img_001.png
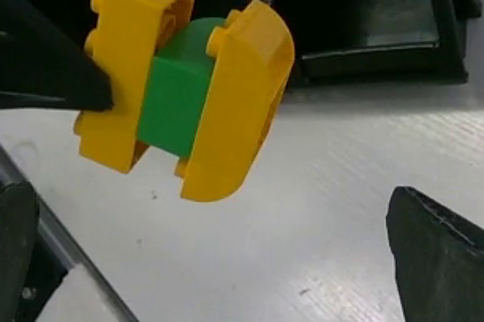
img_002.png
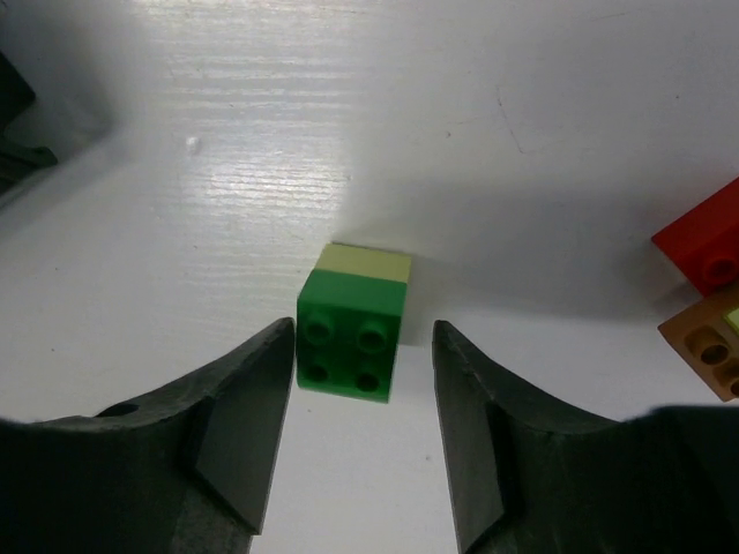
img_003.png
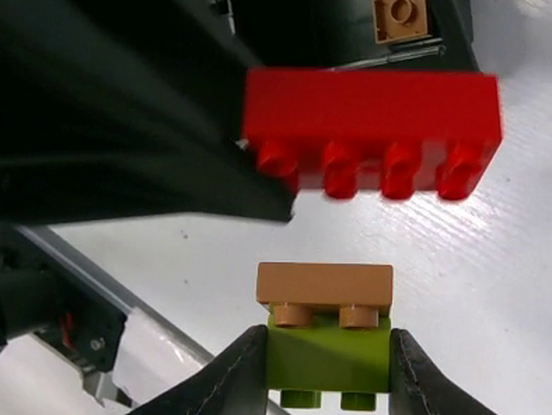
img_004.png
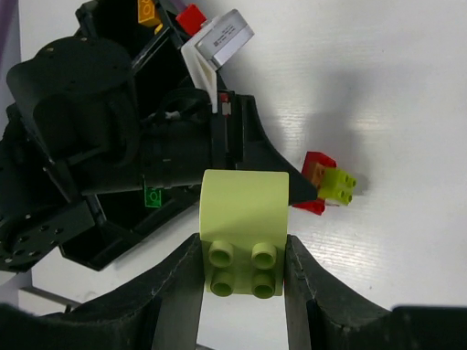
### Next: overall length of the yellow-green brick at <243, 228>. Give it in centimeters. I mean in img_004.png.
5cm.

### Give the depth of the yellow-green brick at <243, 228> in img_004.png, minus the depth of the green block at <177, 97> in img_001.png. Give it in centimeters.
-6cm.

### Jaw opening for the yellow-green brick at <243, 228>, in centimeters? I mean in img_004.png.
3cm.

